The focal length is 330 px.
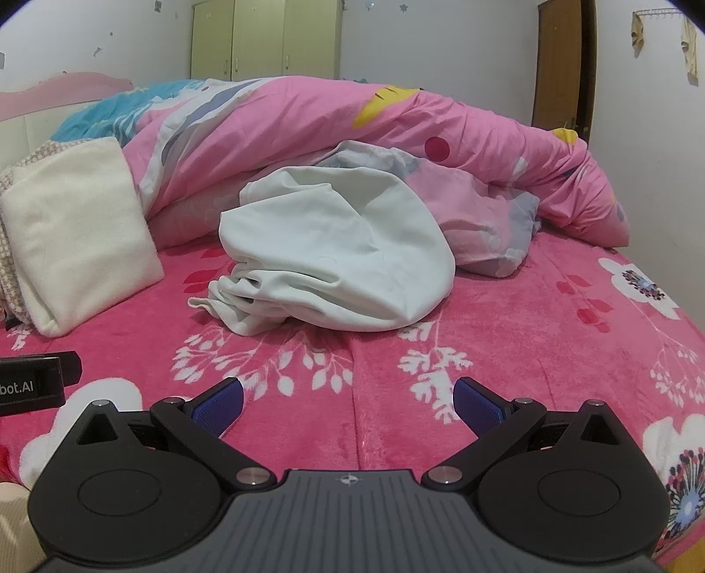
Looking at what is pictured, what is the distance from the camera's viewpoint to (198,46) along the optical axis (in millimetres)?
1553

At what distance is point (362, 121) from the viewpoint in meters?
0.480

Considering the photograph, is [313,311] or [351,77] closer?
[313,311]

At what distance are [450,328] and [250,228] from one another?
0.255 meters

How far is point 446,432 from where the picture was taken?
9.49 inches

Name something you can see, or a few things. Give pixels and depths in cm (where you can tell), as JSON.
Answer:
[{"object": "pink floral bed", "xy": [529, 352], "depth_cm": 32.4}, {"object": "crumpled white cotton garment", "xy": [339, 260]}, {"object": "pink quilt", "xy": [309, 128], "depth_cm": 46.2}]

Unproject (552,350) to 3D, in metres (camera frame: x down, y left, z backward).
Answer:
(0.054, -0.233, -0.330)

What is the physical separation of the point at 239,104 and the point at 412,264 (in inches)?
15.09

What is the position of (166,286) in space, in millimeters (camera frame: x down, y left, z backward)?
(-24, 263, -417)

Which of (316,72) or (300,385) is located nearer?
(300,385)

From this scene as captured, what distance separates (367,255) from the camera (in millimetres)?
396

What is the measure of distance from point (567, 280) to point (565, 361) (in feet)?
0.876

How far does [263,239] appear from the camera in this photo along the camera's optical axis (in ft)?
1.176

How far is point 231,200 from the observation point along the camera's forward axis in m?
0.499

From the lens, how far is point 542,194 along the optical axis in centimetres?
64.6

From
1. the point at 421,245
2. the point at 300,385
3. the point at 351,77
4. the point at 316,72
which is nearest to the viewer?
the point at 300,385

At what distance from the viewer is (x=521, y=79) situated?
195.8 cm

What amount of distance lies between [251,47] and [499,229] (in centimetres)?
209.9
